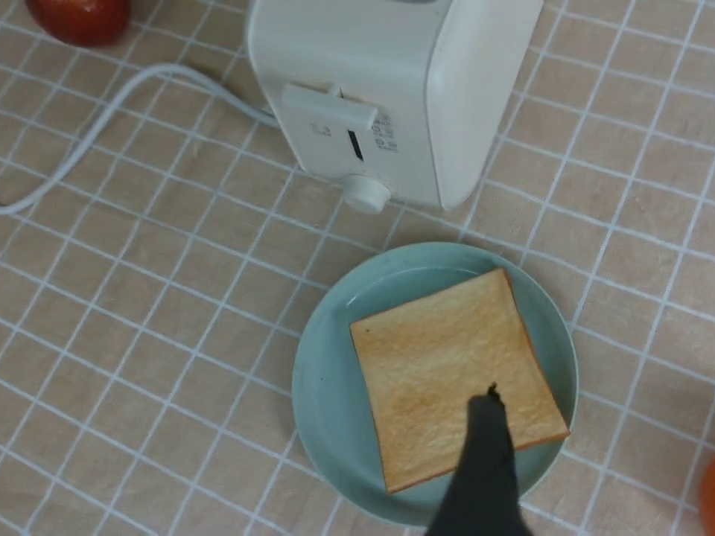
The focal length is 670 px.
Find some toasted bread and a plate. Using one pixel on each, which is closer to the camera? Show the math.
Toasted bread: pixel (442, 347), depth ≈ 42.4 cm
Plate: pixel (412, 270), depth ≈ 47.0 cm
Depths: 42.4 < 47.0
Closer: toasted bread
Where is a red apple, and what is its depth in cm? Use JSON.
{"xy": [85, 23], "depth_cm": 54.7}
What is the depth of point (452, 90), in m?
0.354
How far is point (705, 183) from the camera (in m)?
0.466
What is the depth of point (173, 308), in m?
0.501
